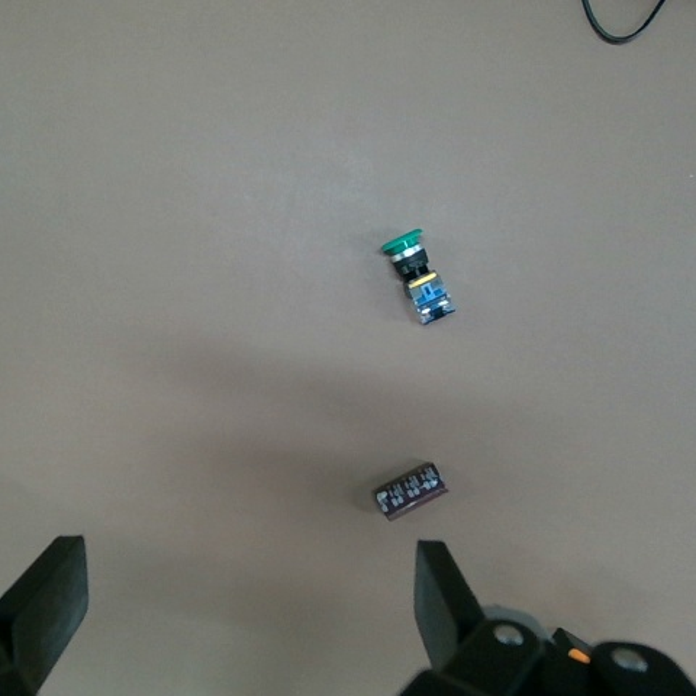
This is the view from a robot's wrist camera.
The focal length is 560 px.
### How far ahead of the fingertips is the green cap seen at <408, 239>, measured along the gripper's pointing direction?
33.0 centimetres

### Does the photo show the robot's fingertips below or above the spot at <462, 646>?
above

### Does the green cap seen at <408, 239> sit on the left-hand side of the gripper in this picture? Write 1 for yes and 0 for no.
0

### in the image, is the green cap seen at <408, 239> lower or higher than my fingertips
higher

